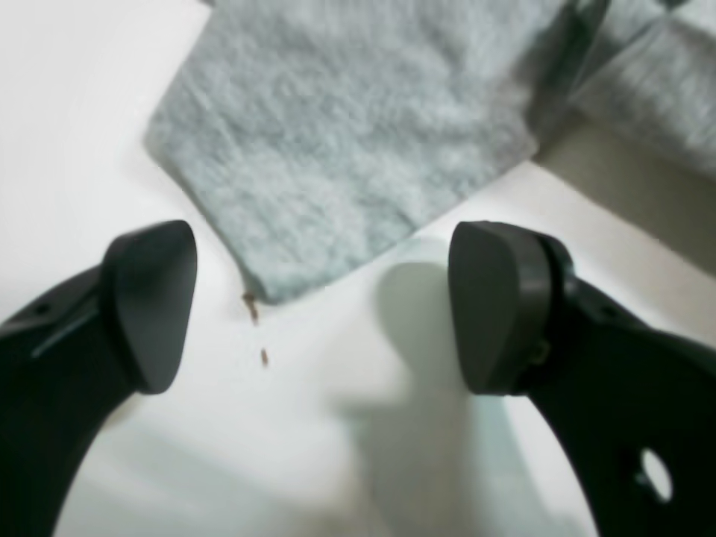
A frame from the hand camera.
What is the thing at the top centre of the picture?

A piece of mottled grey fabric

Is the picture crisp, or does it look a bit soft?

It looks a bit soft and blurry, with little fine detail.

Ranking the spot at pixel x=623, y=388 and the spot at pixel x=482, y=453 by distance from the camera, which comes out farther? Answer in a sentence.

It would be the spot at pixel x=482, y=453.

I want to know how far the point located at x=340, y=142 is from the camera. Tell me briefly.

Close to 129mm.

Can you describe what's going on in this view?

A piece of mottled grey fabric lies on a white surface, reaching in from the top of the picture. Two black gripper fingers come in from the left and right sides. A couple of small brown marks show on the white surface, along with some soft shadows.

